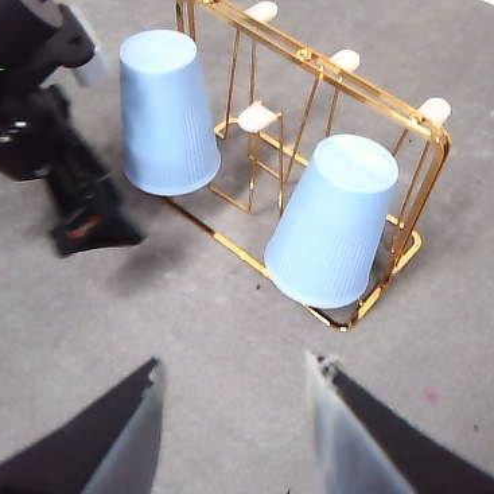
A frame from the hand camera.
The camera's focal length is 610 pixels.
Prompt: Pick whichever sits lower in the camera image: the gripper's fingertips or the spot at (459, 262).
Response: The gripper's fingertips

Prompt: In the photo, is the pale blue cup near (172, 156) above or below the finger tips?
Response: Above

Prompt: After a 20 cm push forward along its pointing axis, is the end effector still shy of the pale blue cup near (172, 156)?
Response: Yes

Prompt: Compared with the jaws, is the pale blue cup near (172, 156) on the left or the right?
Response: left

